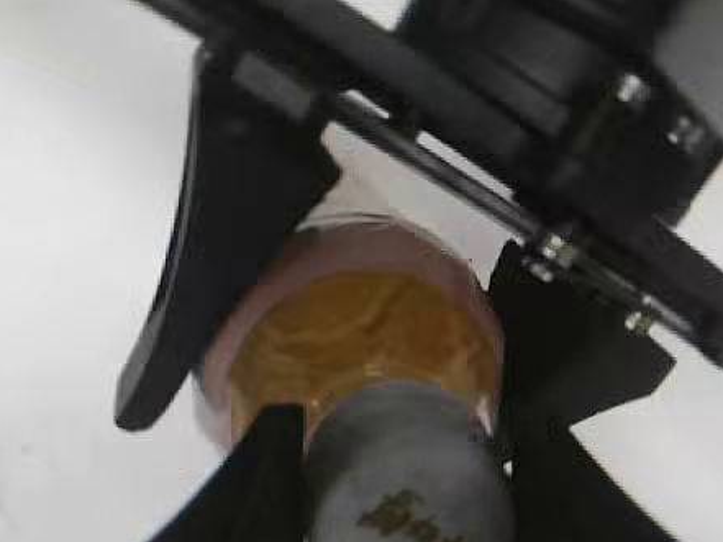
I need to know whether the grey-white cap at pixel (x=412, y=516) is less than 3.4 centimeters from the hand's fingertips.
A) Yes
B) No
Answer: A
